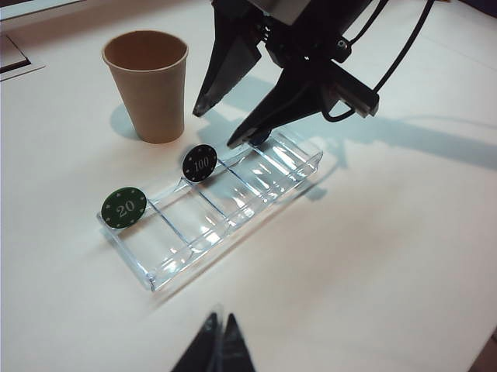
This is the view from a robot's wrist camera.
move needed by the fingertips to reach the tan paper cup, gripper frame
In centimeters, please. Format: JSON Use signs: + is right and up and forward. Answer: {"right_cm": -10.6, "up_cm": 1.6, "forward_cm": 31.3}
